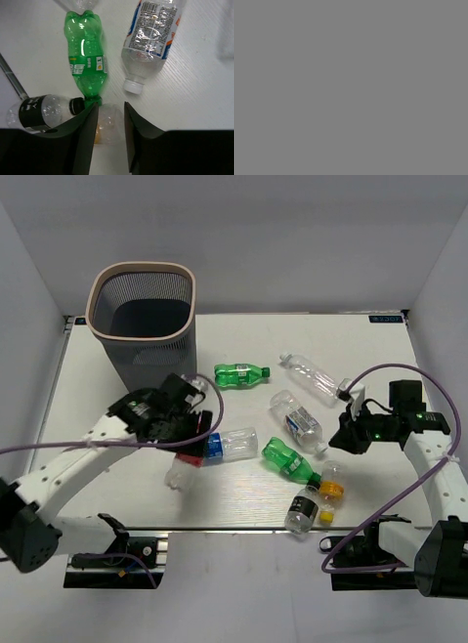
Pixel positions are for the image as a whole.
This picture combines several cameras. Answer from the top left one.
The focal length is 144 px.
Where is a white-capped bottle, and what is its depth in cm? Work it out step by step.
Location: (150, 40)
Edges: (127, 35), (169, 50)
Apparent span = sqrt((169 - 127)^2 + (50 - 35)^2) = 45 px
True span ≈ 6.4 cm
Depth = focal length * true span / apparent span = 144 * 6.4 / 45 = 20.5 cm
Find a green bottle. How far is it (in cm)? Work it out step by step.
Location: (86, 62)
Edges: (69, 60), (104, 54)
Apparent span = sqrt((104 - 69)^2 + (60 - 54)^2) = 36 px
True span ≈ 5.7 cm
Depth = focal length * true span / apparent span = 144 * 5.7 / 36 = 22.8 cm
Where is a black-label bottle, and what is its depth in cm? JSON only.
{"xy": [35, 109], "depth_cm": 23.3}
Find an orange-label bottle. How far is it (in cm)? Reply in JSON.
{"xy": [106, 126], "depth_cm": 22.0}
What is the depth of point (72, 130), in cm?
7.6
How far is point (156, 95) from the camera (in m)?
0.253
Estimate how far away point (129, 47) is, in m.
0.200
